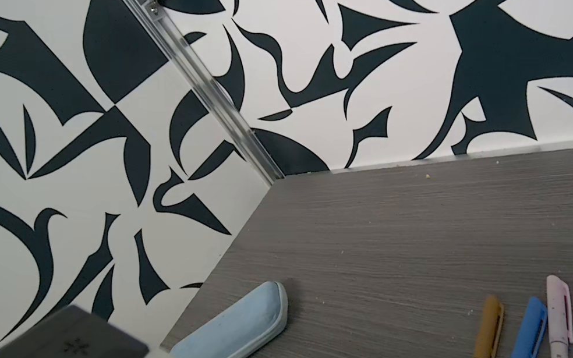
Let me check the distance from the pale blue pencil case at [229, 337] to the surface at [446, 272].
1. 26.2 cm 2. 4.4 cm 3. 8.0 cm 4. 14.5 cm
1. 26.2 cm

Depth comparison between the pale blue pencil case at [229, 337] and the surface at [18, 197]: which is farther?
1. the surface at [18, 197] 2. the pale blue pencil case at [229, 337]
1. the surface at [18, 197]

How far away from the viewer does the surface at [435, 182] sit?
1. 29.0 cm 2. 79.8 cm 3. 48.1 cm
3. 48.1 cm

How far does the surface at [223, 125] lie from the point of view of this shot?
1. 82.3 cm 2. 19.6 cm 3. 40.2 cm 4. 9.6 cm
1. 82.3 cm

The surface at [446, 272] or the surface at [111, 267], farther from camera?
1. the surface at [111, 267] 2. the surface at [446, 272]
1. the surface at [111, 267]

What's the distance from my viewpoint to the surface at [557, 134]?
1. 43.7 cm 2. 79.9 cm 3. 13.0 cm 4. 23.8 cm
1. 43.7 cm

